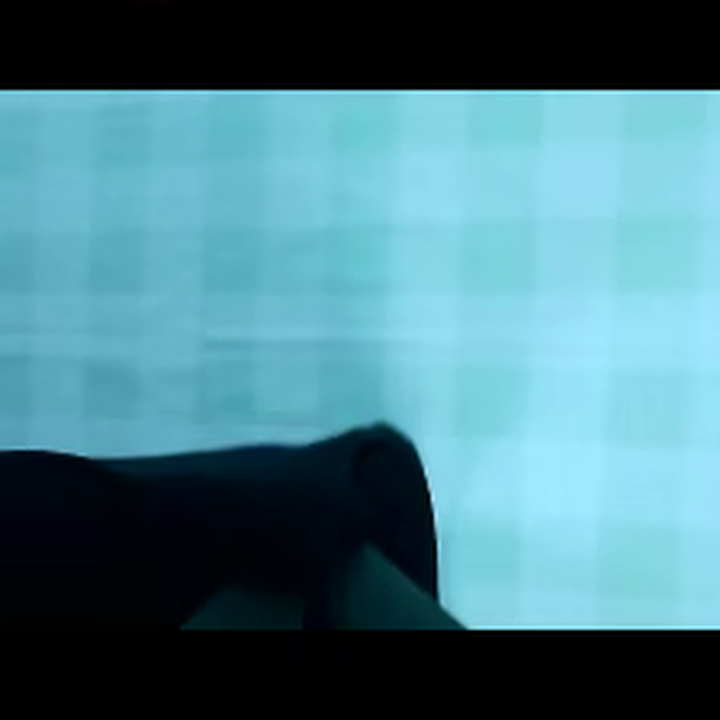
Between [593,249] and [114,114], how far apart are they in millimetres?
266

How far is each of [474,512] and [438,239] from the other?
13.8 centimetres

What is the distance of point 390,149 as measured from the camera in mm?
378

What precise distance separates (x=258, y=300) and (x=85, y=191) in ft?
0.40

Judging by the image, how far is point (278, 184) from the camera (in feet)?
1.28

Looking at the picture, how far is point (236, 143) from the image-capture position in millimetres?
395

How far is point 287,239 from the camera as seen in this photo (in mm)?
388

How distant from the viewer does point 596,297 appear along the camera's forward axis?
13.97 inches

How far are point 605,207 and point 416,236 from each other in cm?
9.1

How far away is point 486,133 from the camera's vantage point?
1.206 feet

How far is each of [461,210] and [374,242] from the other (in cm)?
4.6

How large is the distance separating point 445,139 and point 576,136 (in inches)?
2.47

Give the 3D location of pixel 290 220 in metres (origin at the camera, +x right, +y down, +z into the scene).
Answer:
(-0.011, -0.095, 0.388)

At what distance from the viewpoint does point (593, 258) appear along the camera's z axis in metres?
0.35

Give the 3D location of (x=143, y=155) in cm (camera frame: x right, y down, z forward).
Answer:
(-9.3, -13.5, 40.7)

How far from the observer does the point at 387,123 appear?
1.245ft

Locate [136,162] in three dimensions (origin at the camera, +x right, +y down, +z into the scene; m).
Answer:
(-0.097, -0.132, 0.408)

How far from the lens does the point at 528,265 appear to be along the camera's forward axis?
14.25 inches
